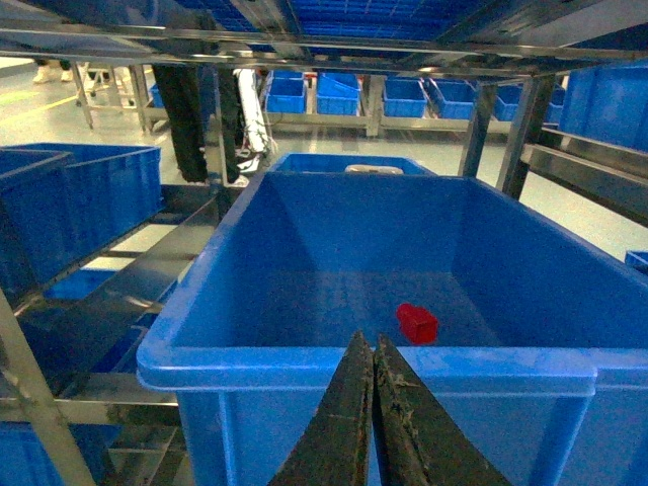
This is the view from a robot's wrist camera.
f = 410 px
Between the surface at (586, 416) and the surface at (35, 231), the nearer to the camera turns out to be the surface at (586, 416).
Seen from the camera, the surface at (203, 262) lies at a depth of 32.0 centimetres.
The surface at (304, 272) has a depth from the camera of 69.2 centimetres.
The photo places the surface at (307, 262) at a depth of 70.0 centimetres.
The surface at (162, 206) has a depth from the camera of 109.4 centimetres.
